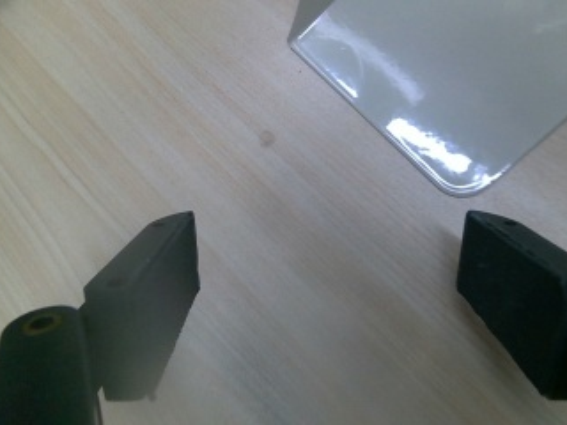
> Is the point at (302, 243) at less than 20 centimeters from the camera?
Yep
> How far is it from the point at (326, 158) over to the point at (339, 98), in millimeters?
22 millimeters or so.
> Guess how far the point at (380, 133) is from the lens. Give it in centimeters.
12.7 centimeters.
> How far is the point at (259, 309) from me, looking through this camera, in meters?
It's 0.130 meters away.
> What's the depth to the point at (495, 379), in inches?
4.2 inches from the camera.
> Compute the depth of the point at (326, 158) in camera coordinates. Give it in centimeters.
Looks like 13.2 centimeters.
